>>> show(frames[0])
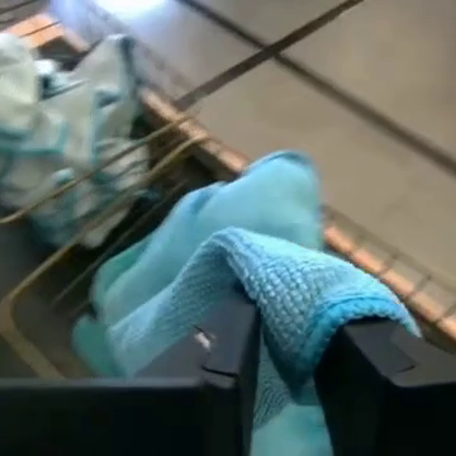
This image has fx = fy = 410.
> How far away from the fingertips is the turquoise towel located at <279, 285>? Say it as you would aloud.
two centimetres
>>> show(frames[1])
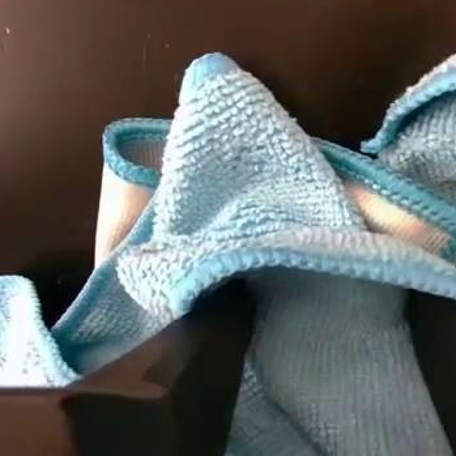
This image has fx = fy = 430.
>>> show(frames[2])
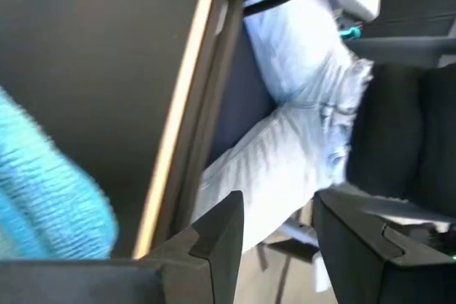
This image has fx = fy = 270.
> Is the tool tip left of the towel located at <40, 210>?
no
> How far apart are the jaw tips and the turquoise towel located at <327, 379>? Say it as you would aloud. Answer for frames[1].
two centimetres
